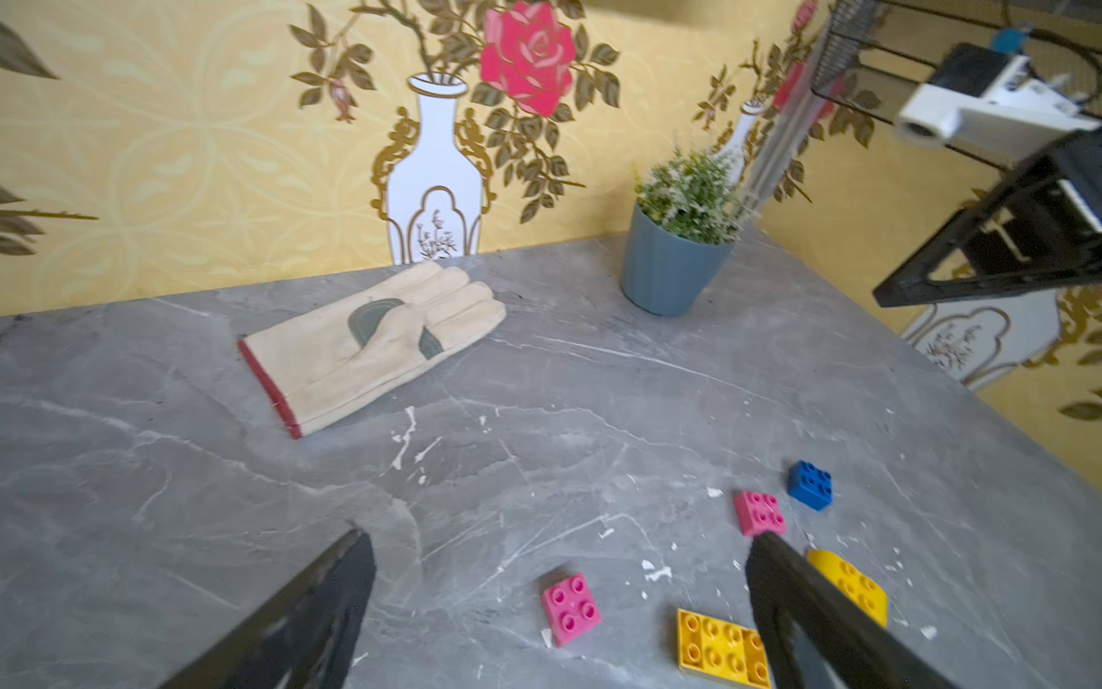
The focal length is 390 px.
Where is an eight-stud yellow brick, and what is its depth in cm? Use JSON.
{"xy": [718, 646], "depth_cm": 27.1}
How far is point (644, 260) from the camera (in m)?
0.49
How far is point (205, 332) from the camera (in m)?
0.38
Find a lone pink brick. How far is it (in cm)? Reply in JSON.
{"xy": [571, 607], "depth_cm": 26.8}
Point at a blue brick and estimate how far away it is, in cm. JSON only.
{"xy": [808, 484], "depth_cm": 37.0}
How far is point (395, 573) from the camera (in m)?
0.28
